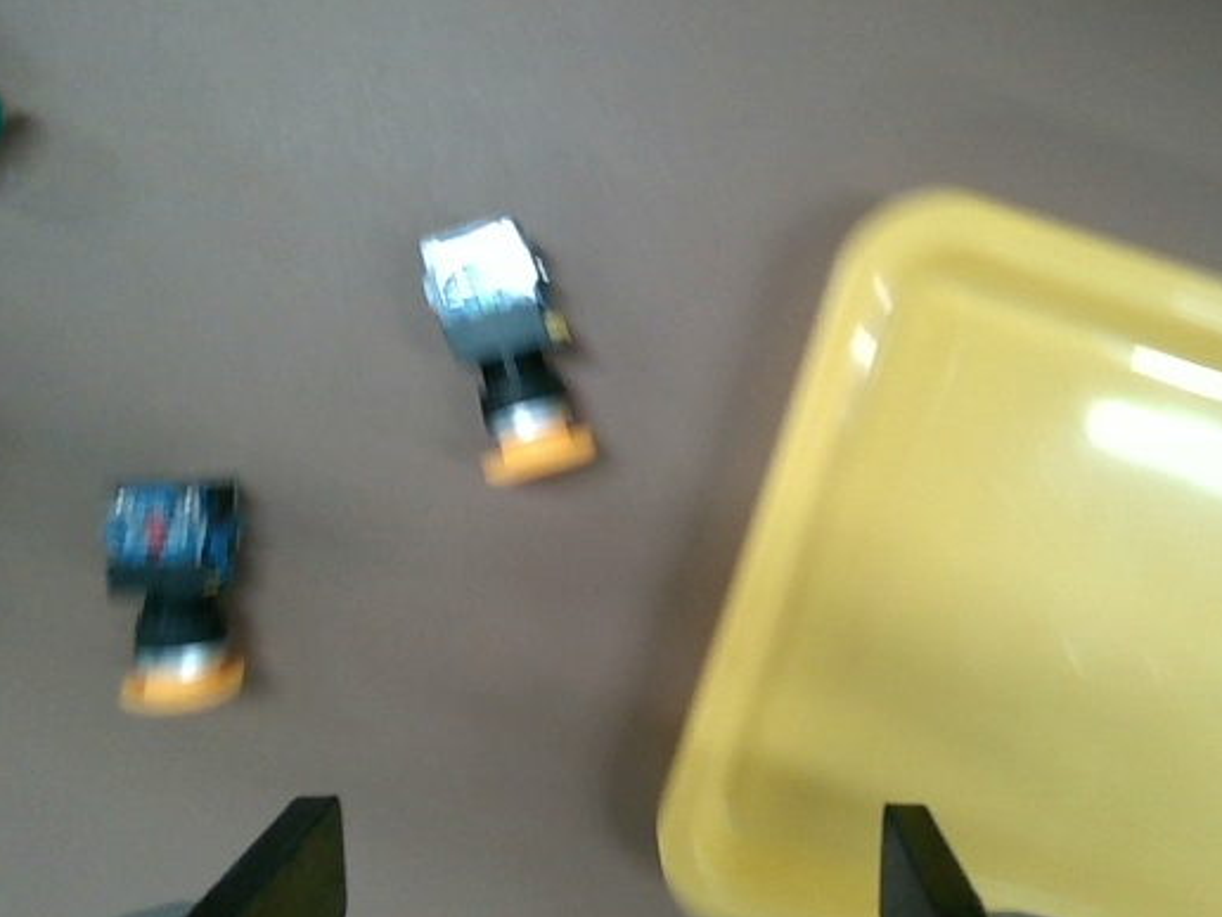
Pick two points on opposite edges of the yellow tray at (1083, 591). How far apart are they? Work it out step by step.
Physical span: about 25.1 cm
Opposite edges: (1048, 916), (1156, 259)
Span in the image = sqrt((1156 - 1048)^2 + (916 - 259)^2) = 666 px
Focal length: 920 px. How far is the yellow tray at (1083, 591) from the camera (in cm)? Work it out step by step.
Depth = focal length * physical span / span in the image = 920 * 25.1 / 666 = 34.7 cm
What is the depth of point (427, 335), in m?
0.324
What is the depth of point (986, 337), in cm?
32.5
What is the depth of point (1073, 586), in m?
0.338
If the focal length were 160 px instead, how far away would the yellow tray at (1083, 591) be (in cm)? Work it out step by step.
Depth = focal length * physical span / span in the image = 160 * 25.1 / 666 = 6.0 cm
